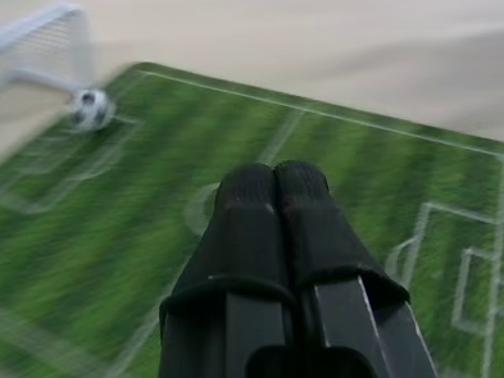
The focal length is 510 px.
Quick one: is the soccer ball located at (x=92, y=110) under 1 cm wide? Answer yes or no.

no

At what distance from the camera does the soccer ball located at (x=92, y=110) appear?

~278 mm

